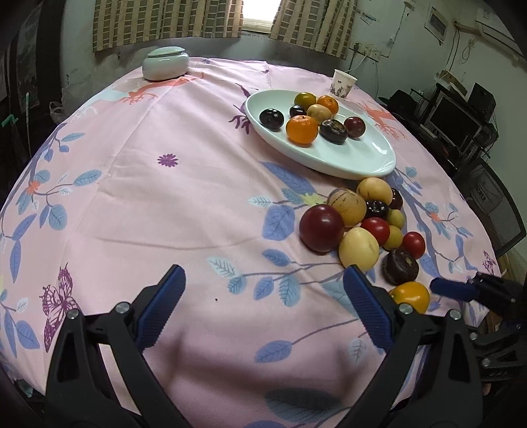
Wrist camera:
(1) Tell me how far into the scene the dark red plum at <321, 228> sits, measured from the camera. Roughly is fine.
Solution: Close to 6 inches.
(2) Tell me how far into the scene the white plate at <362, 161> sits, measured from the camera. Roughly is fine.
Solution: Close to 11 inches.
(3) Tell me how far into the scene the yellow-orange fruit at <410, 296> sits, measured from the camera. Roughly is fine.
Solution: Close to 5 inches.
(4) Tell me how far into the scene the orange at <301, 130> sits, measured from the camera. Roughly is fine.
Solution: Close to 10 inches.
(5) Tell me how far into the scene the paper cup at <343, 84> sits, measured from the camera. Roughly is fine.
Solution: Close to 18 inches.
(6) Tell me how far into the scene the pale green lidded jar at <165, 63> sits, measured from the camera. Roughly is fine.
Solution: Close to 15 inches.
